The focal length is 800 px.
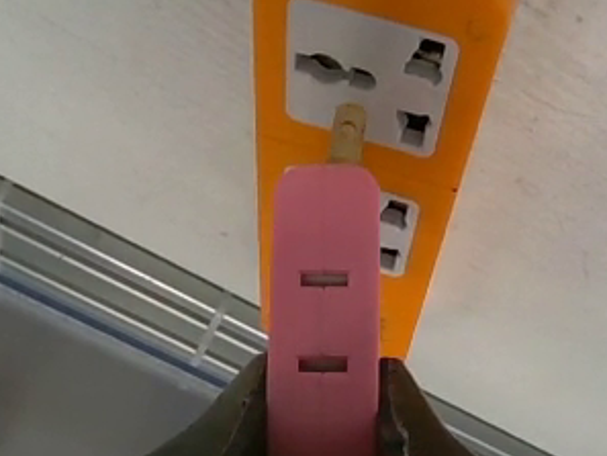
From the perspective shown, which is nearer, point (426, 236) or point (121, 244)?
point (426, 236)

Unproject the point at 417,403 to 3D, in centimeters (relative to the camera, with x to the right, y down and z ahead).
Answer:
(1.7, 2.5, 11.4)

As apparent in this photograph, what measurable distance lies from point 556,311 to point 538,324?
0.47 inches

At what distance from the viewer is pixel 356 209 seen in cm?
12.3

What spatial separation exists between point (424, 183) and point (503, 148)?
3.9 cm

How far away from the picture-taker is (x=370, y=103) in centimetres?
16.8

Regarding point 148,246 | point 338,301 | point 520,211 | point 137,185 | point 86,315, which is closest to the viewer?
point 338,301

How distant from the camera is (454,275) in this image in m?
0.261

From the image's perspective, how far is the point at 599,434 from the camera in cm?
31.5

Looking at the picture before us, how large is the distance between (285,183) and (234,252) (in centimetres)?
17.4

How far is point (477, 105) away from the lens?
0.520ft

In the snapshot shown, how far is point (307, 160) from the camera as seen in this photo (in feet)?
0.619

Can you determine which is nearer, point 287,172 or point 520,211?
point 287,172

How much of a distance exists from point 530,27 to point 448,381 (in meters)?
0.180

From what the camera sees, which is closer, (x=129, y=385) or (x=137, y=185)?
(x=137, y=185)

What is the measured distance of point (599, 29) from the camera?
0.172m

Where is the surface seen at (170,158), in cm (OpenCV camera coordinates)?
(-4.2, -2.2, 26.3)

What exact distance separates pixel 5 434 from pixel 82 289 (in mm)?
312

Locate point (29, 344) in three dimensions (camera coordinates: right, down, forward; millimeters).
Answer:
(-147, 63, 440)

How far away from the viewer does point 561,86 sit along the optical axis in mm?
187

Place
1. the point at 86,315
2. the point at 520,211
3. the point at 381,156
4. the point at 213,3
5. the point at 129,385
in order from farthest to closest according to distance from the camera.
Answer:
the point at 129,385 > the point at 86,315 > the point at 520,211 > the point at 213,3 > the point at 381,156

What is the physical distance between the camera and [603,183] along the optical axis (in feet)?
0.677
